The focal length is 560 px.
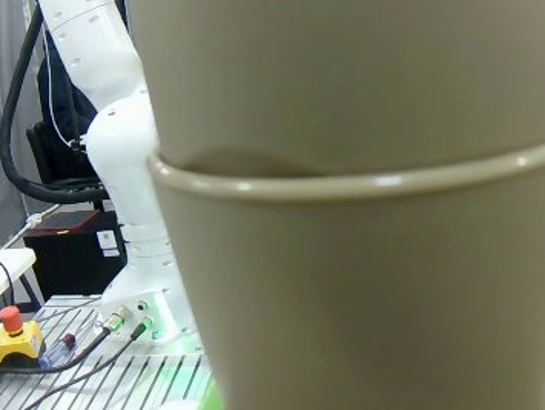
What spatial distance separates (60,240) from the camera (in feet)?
7.60

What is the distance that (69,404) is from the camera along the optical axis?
0.77m

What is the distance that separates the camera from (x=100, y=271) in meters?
2.36

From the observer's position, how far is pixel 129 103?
2.448 feet

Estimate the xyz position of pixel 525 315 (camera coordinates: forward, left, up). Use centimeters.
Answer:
(6.7, -3.3, -1.5)

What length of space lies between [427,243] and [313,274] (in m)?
0.01

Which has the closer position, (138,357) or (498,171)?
(498,171)

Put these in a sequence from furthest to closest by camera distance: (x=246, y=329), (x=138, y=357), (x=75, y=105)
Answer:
1. (x=75, y=105)
2. (x=138, y=357)
3. (x=246, y=329)

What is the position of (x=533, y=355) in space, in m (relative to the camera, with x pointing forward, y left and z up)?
(0.071, -0.037, -0.022)

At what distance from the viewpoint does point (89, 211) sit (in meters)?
2.58

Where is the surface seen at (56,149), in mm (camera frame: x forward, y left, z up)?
(2845, 1195, 289)

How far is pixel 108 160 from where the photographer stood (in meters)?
0.75

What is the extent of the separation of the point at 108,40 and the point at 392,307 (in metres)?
0.72

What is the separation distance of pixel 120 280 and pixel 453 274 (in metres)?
0.91

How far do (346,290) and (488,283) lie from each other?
1.7cm

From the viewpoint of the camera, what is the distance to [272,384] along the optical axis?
0.08m

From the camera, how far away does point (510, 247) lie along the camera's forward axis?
0.06 meters

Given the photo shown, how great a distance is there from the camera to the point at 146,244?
0.86 metres

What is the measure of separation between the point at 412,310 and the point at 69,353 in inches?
37.11

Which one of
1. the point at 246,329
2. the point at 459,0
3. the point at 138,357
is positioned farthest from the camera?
the point at 138,357

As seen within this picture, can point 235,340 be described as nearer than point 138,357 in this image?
Yes
